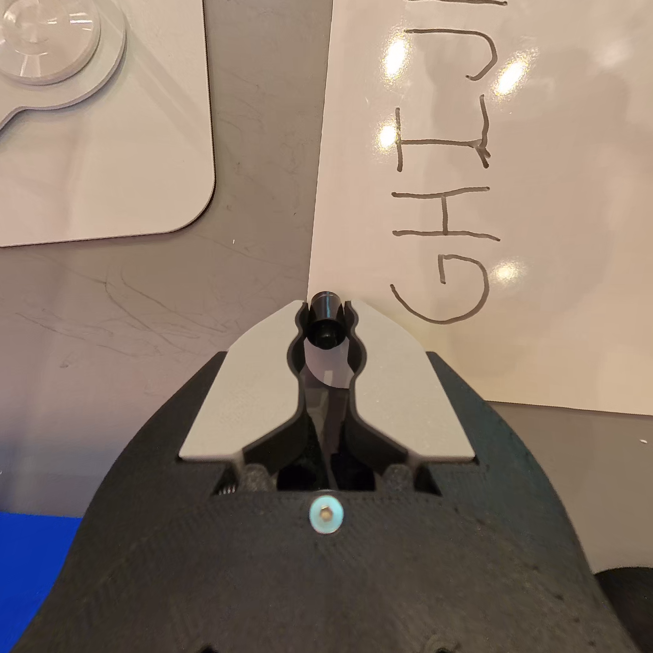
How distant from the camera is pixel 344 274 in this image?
14.9cm

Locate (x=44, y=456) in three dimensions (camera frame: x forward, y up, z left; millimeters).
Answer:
(142, -67, 146)

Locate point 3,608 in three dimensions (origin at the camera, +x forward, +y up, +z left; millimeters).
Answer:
(86, -89, 101)

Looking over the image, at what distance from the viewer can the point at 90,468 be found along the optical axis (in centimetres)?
14.2

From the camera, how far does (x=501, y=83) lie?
0.155 meters

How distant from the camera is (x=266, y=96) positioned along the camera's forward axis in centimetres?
15.5

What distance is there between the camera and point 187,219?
5.84 inches

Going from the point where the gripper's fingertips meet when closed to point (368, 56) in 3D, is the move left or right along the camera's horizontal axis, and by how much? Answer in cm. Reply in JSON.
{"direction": "right", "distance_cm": 2.4}

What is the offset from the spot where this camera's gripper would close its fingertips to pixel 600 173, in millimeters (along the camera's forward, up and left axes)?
(8, 74, -150)

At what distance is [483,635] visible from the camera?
37 mm

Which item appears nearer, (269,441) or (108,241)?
(269,441)

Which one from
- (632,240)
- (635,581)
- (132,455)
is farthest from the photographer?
(632,240)

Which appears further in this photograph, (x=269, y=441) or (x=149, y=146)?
(x=149, y=146)

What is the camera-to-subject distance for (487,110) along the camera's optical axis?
15.4 cm

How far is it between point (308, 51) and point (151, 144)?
104mm

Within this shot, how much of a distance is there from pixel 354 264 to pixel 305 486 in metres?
0.119

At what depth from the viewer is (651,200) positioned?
15.0 cm

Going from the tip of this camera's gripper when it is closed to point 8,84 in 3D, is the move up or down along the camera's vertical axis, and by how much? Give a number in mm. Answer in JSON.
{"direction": "up", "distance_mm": 119}

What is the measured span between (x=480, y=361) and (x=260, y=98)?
190 millimetres

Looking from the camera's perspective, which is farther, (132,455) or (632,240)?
(632,240)

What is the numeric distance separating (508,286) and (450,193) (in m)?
0.060

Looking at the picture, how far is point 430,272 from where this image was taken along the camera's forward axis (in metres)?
0.148

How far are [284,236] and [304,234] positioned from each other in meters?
0.011

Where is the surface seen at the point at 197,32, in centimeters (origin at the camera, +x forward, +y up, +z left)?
(15.5, 16.6, 7.3)

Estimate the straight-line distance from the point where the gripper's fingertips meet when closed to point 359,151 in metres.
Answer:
0.089

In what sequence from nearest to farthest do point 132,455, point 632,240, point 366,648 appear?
point 366,648, point 132,455, point 632,240
